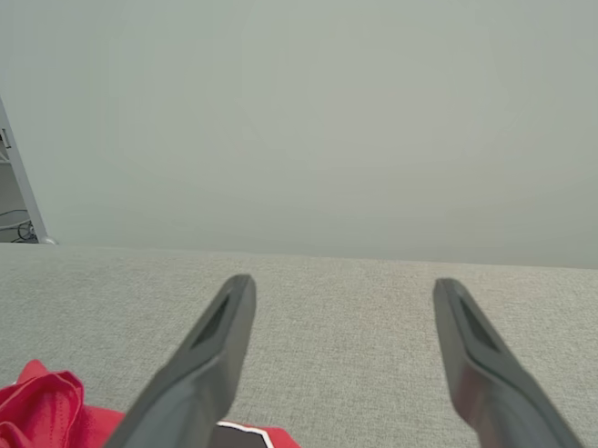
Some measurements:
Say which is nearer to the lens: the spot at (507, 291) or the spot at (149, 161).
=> the spot at (507, 291)
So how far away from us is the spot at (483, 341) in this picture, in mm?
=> 86 mm
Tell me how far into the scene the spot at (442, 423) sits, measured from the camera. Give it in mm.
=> 264 mm
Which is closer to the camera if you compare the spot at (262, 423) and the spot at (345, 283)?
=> the spot at (262, 423)
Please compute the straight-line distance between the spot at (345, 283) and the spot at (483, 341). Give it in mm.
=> 352 mm
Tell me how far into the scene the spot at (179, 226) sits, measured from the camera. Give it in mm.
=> 825 mm
